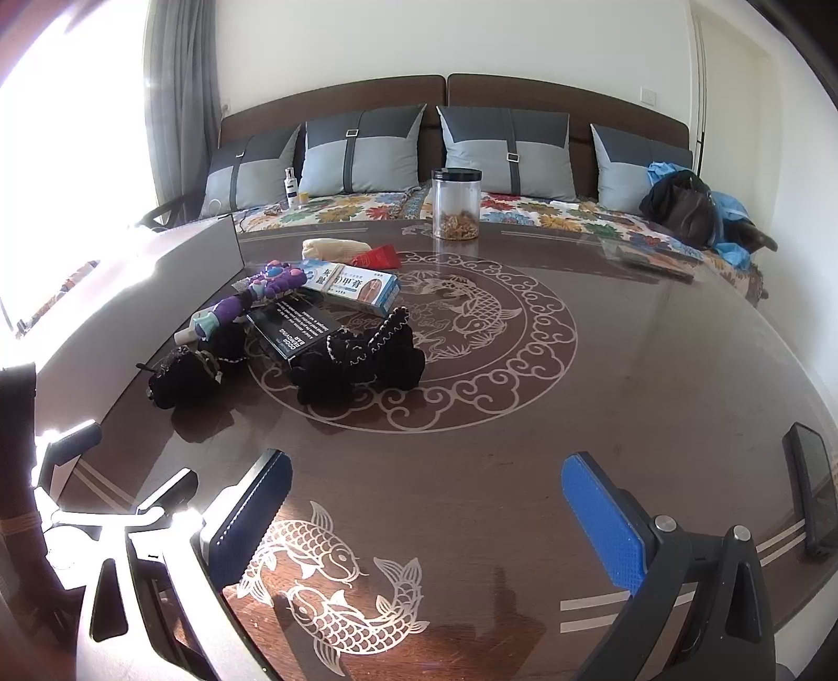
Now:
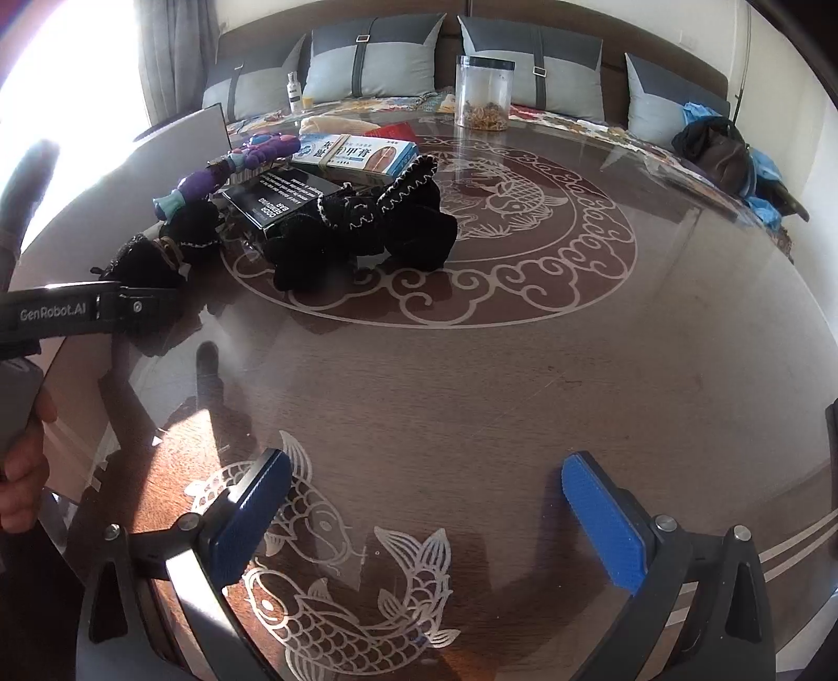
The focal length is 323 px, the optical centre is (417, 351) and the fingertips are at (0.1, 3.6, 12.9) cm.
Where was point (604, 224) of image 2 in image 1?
[550, 329]
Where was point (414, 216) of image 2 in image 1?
[395, 352]
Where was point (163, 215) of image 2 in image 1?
[203, 333]
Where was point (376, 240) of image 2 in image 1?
[369, 370]
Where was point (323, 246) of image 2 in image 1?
[332, 376]
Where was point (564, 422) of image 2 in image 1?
[497, 491]
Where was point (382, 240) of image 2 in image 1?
[373, 370]
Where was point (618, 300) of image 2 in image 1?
[550, 397]
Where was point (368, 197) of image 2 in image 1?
[362, 340]
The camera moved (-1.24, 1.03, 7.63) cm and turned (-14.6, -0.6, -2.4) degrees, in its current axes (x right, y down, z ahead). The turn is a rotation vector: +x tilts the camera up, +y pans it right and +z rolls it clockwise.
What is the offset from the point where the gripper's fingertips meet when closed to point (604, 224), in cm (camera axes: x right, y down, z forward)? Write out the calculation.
Match in image 1: (550, 329)
Lens distortion: too large to triangulate
Estimated depth ≈ 22.2 cm
Right of the camera ≈ 15.6 cm
Down from the camera ≈ -10.6 cm
Offset = (right, down, depth) − fingertips = (15.6, -10.6, 22.2) − (0.1, 3.6, 12.9) = (15.5, -14.2, 9.3) cm
If I closed now, would that point be between the fingertips? no
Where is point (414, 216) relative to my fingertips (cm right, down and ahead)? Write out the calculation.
Match in image 1: (395, 352)
Lens distortion: too large to triangulate
Estimated depth ≈ 15.7 cm
Right of the camera ≈ -0.2 cm
Down from the camera ≈ -7.0 cm
Offset = (right, down, depth) − fingertips = (-0.2, -7.0, 15.7) − (0.1, 3.6, 12.9) = (-0.3, -10.6, 2.8) cm
If I closed now, would that point be between the fingertips? no
